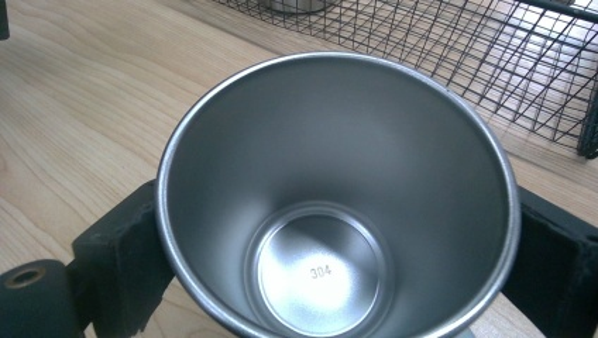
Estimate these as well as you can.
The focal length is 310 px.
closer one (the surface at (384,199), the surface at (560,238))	the surface at (560,238)
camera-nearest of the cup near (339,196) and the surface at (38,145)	the cup near (339,196)
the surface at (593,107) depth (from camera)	21.8 centimetres
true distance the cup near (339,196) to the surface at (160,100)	17.8 centimetres
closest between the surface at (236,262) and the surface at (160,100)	the surface at (236,262)
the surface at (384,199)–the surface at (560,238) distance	5.0 centimetres
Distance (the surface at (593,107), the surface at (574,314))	23.3 centimetres
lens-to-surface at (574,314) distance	6.1 centimetres
